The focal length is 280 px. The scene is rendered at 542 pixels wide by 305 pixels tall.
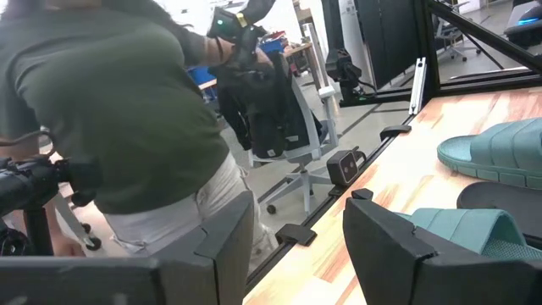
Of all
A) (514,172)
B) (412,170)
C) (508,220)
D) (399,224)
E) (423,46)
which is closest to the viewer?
(399,224)

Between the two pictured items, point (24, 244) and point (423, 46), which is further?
point (423, 46)

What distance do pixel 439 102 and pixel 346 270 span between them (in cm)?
55.0

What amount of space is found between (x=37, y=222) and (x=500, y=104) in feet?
2.728

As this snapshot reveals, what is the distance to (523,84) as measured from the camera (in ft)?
1.923

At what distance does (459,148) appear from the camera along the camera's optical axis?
40.2 cm

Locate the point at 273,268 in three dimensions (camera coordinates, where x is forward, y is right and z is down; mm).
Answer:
(349, 3, 147)

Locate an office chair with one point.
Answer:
[303, 153]

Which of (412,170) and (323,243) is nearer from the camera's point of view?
(323,243)

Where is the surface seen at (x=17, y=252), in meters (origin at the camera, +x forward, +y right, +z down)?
(0.354, -0.331, 0.128)

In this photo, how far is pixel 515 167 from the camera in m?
0.327

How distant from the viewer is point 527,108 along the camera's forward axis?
49.8 cm

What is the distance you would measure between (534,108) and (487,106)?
8.0 centimetres

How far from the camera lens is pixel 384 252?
2.82 inches

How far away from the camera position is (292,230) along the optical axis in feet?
1.298

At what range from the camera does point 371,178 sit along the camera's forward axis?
464 millimetres

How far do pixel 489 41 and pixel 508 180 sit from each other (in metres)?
0.425

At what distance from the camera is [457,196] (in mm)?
358
